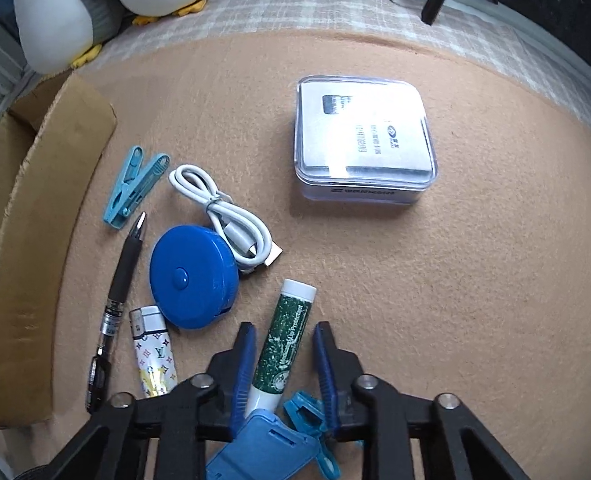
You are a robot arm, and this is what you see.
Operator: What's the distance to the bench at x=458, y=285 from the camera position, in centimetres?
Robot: It's about 12.5 centimetres away.
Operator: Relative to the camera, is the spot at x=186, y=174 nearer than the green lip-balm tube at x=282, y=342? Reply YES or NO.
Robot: NO
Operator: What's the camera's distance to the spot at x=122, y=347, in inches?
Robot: 5.0 inches or so.
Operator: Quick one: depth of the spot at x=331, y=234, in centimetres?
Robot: Around 13.6 centimetres.
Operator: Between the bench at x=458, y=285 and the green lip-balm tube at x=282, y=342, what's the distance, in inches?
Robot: Estimated: 3.8 inches.
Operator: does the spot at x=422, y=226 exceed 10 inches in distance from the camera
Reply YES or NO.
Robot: NO
